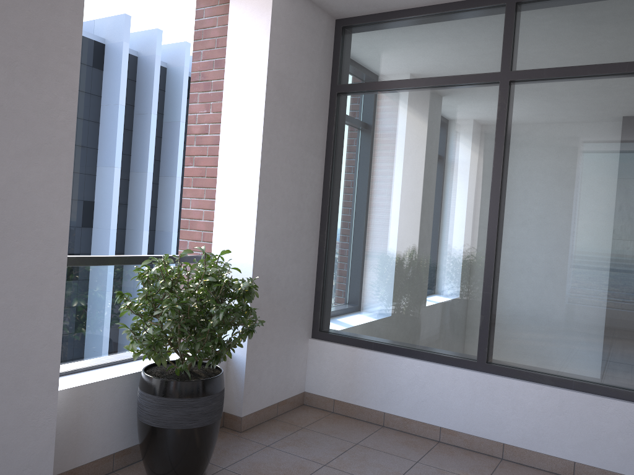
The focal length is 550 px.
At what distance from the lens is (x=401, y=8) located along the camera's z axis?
12.5 feet

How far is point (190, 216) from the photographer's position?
12.3 ft

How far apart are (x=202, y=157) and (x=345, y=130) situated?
1079mm

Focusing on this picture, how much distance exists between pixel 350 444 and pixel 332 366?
0.68 metres

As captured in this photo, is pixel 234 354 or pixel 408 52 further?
pixel 408 52

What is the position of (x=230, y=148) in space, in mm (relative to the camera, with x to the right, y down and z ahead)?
(-563, -580, 3582)

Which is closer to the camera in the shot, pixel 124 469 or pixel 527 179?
pixel 124 469

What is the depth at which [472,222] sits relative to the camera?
357cm

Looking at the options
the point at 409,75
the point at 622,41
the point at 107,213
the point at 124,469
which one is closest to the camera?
the point at 124,469

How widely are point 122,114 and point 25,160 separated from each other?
204 feet

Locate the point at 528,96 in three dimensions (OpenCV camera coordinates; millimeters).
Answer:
(1313, -874, 3409)

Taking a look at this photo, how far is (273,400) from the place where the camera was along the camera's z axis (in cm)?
378

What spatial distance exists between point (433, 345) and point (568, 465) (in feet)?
3.39

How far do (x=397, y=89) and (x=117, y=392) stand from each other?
264 centimetres

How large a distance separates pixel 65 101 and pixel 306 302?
7.46 ft

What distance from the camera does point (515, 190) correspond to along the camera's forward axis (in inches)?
135

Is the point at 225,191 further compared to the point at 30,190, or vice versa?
the point at 225,191

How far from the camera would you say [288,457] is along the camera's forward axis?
3174 millimetres

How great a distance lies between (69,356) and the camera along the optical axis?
2788 millimetres

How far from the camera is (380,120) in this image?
3.92 m

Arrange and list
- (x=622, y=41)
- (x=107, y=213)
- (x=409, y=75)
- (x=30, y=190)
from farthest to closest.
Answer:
1. (x=107, y=213)
2. (x=409, y=75)
3. (x=622, y=41)
4. (x=30, y=190)

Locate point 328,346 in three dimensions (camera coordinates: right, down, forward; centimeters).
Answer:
(8, 80, 403)

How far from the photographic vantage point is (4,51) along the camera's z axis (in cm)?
206
